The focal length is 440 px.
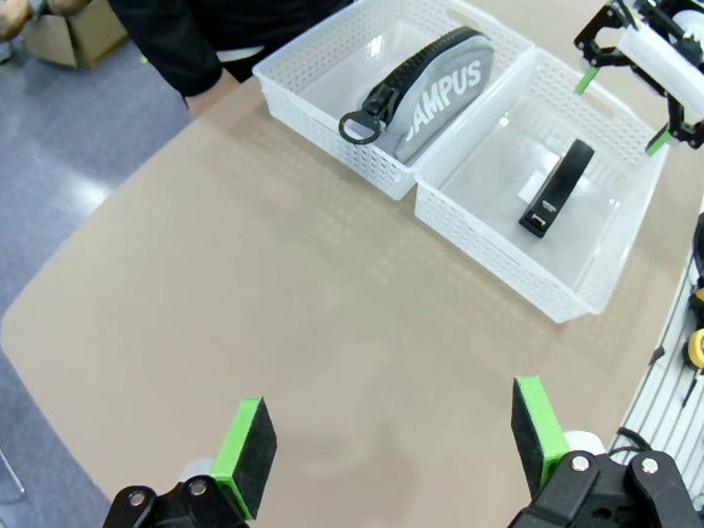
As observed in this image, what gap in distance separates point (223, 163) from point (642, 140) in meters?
0.52

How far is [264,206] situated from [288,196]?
29mm

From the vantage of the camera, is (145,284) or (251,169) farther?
(251,169)

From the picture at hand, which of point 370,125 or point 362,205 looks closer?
point 370,125

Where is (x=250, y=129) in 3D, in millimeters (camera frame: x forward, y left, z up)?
(502, 121, 161)

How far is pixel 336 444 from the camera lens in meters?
0.37

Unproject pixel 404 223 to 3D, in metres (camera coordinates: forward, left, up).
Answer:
(0.461, -0.055, 0.042)

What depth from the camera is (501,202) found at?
18.71 inches

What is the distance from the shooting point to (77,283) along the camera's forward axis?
41.7 cm

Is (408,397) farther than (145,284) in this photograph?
No

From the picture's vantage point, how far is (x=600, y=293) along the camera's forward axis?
0.37 meters

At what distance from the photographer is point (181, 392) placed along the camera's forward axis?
381 millimetres

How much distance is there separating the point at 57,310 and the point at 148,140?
1.41 meters

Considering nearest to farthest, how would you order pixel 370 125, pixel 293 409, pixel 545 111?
pixel 293 409 < pixel 370 125 < pixel 545 111

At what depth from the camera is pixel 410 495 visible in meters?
0.35

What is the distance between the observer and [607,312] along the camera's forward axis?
1.420 ft

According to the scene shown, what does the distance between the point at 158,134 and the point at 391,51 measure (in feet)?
4.48

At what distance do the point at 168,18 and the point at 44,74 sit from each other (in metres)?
2.01

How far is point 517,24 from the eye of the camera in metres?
0.62

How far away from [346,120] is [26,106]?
218.0cm

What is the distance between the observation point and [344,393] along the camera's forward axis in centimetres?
38.9

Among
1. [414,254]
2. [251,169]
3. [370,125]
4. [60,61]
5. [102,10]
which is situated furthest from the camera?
[60,61]

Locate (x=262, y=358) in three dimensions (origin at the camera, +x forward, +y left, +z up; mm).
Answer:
(399, 83, -88)
